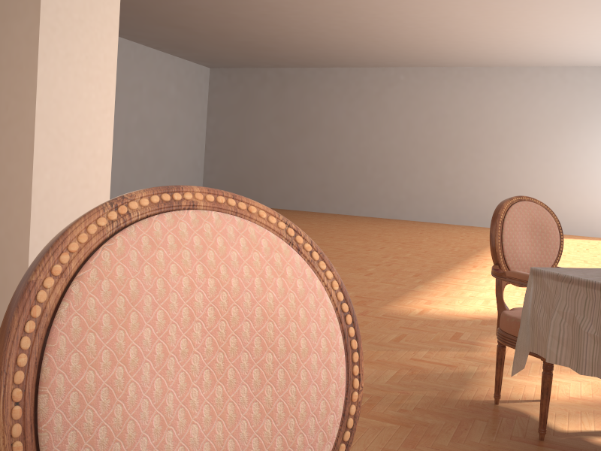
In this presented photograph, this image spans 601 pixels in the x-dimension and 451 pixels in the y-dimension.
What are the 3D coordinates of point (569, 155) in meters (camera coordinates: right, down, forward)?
(6.42, -1.68, 16.09)

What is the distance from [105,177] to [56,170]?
430 millimetres

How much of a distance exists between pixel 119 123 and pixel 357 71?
21.3 ft

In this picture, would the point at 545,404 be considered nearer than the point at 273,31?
Yes

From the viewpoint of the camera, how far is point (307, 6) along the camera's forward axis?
39.0 ft

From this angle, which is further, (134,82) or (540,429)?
(134,82)

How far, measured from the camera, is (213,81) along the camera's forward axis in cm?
1969

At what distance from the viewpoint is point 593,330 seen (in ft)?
7.15

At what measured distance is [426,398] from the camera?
3.01 metres

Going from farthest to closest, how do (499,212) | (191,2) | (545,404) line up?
(191,2)
(499,212)
(545,404)

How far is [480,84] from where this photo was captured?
1680 centimetres

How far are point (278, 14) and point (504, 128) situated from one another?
22.8 feet

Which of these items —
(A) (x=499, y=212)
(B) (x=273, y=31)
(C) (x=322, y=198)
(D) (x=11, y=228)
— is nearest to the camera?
(A) (x=499, y=212)

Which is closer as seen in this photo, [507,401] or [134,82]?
[507,401]

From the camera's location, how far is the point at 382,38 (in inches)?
559

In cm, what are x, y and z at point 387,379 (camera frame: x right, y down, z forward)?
(42, 74, 326)

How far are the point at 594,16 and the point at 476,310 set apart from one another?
825 centimetres

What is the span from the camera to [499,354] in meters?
2.98

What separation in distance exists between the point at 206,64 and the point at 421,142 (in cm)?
658

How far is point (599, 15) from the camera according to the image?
11340 mm

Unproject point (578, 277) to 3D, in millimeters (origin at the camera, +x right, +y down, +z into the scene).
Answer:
(922, 173, 2251)

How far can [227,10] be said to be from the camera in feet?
41.2

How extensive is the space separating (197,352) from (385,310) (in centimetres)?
447
